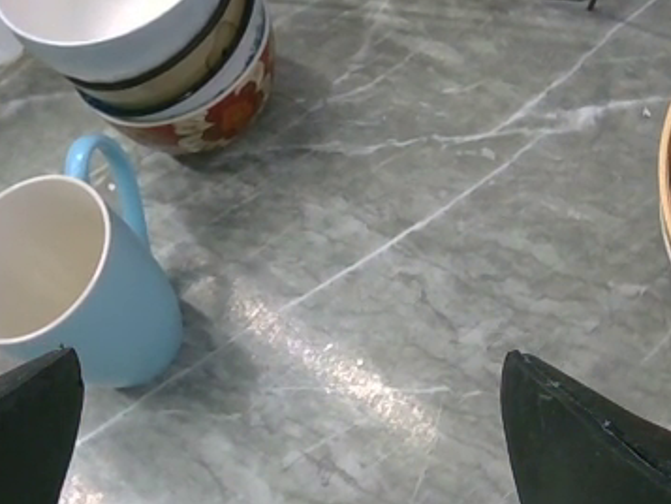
Question: If an object sitting exactly at the photo's centre swapped places with the light blue mug, which way would the light blue mug move, left or right?
Answer: Right.

Question: If this image were spun half a turn, would the gripper appear right of the light blue mug?
Answer: No.

